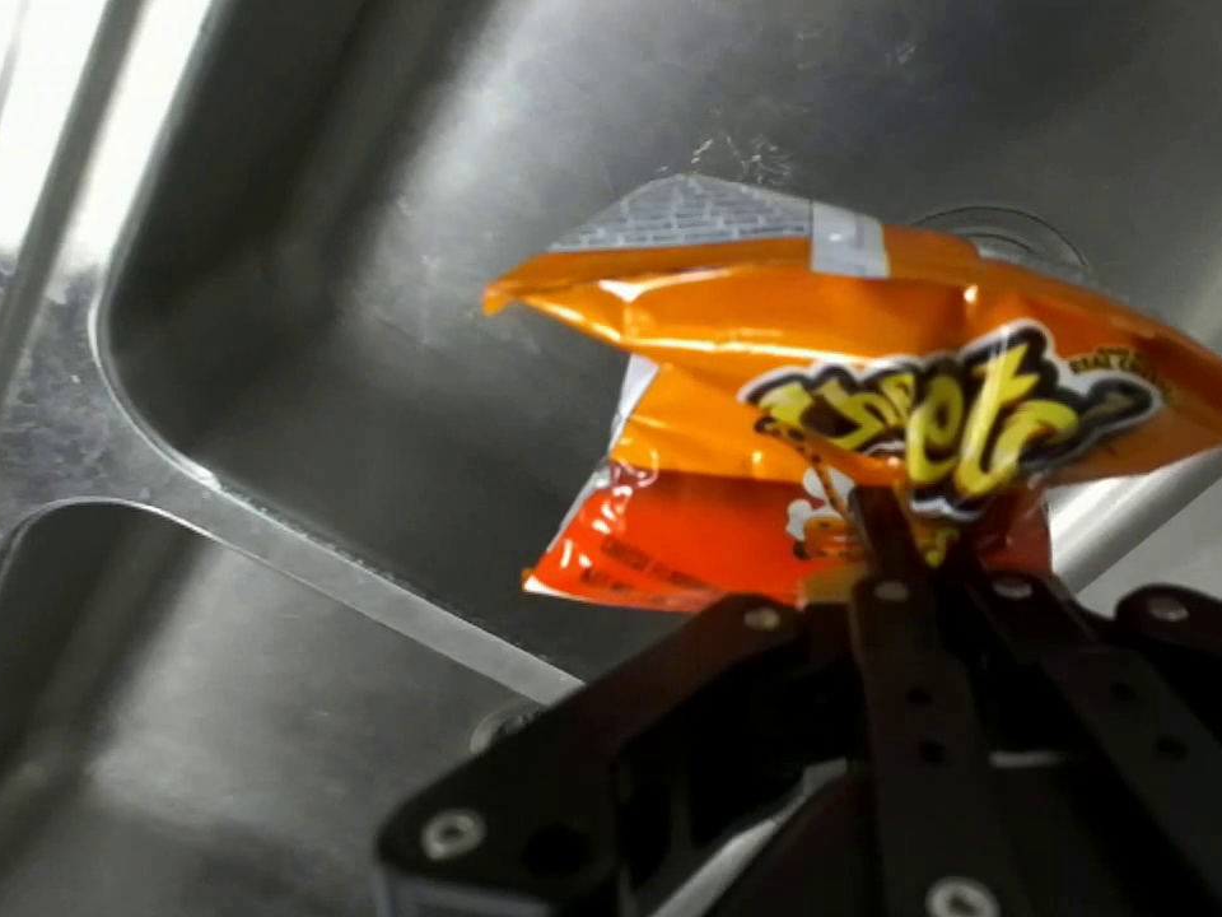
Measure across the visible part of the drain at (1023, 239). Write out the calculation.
Real span ≈ 6.9 cm
Edges: (932, 215), (1080, 255)
Apparent span = √((1080 - 932)² + (255 - 215)²) = 153 px
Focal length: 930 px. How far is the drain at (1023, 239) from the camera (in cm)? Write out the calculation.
Distance from the camera = focal length × real span / apparent span = 930 × 6.9 / 153 = 41.9 cm
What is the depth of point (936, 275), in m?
0.13
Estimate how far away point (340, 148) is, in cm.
38.4
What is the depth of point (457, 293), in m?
0.42
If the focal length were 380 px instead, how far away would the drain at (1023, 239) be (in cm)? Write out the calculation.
Distance from the camera = focal length × real span / apparent span = 380 × 6.9 / 153 = 17.1 cm
